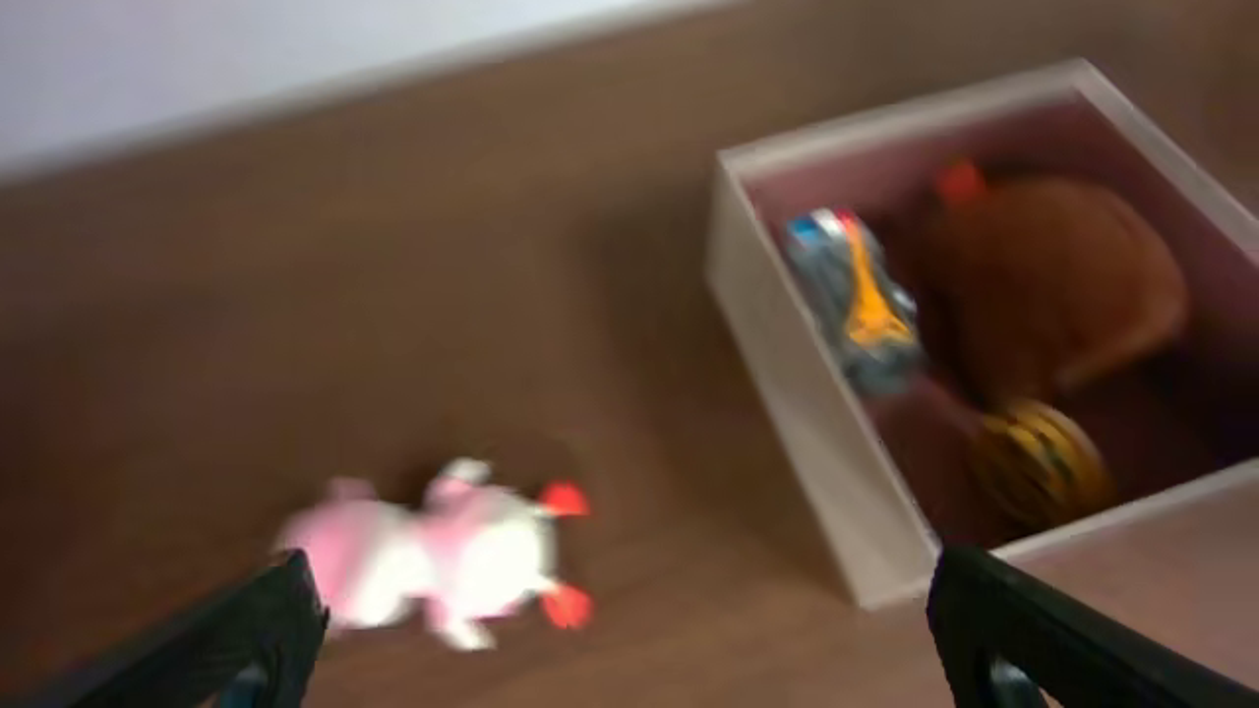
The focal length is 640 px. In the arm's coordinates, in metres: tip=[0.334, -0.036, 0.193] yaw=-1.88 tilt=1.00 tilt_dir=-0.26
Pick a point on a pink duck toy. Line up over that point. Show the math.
Pink duck toy: at (457, 557)
Where the gripper would land: (661, 683)
Gap right in the image ≈ -0.079 m
Gap up in the image ≈ 0.042 m
Image right, in the arm's axes = (cos(yaw), sin(yaw)) = (cos(-1.88), sin(-1.88)) = (-0.304, -0.953)
Image up, in the arm's axes = (-sin(yaw), cos(yaw)) = (0.953, -0.304)
Move = gap right * image right + gap up * image up = -0.079 * (-0.304, -0.953) + 0.042 * (0.953, -0.304) = (0.064, 0.063) m
Target = tip + move = (0.334, -0.036) + (0.064, 0.063) = (0.398, 0.027) m
Distance to move = sqrt(0.064^2 + 0.063^2) = 0.090 m
Already lined up (within 0.02 m)? 0.090 >= 0.02, so no
